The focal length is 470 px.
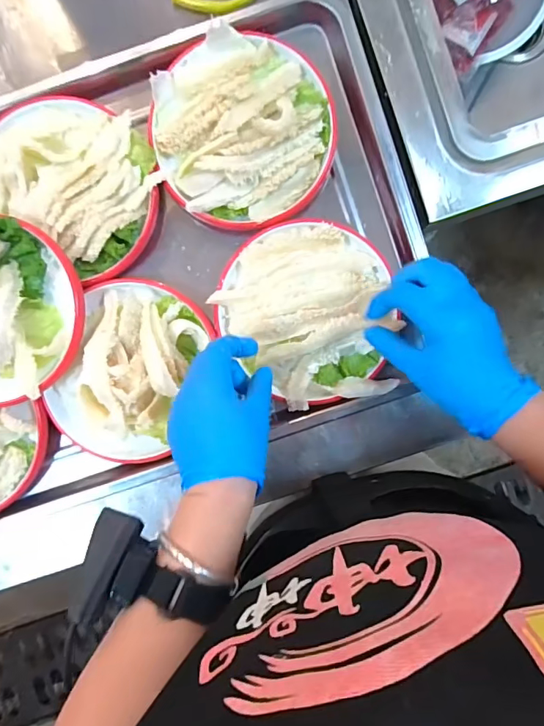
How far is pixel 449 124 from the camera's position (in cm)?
46.6

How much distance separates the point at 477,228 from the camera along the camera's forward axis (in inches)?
46.13

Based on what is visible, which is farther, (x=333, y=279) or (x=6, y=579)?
(x=6, y=579)

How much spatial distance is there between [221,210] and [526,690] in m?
0.41

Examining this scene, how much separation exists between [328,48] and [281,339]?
0.28m

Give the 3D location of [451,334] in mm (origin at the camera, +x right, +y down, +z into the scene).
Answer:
(132, -21, 346)

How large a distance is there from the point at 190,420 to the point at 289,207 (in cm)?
22.7

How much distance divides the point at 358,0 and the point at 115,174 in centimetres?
29.2

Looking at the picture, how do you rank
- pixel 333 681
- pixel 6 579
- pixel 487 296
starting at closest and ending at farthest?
1. pixel 333 681
2. pixel 6 579
3. pixel 487 296

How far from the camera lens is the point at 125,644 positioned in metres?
0.30

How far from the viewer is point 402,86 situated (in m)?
0.46

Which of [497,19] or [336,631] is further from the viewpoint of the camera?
[497,19]

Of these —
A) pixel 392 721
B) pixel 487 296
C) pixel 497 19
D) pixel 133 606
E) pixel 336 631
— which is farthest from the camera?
pixel 487 296

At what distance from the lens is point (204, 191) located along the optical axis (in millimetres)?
442

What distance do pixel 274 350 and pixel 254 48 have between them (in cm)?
27.7

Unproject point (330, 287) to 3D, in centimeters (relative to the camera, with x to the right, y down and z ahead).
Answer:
(5.5, -7.1, 44.1)

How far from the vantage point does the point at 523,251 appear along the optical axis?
3.843 feet

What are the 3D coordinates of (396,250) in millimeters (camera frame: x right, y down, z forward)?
(122, -110, 459)

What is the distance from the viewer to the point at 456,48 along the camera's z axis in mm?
606

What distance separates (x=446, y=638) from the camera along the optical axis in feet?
0.57

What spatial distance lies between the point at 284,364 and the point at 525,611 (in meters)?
0.30

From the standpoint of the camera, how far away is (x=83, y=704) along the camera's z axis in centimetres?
28.5

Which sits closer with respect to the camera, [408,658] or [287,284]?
[408,658]
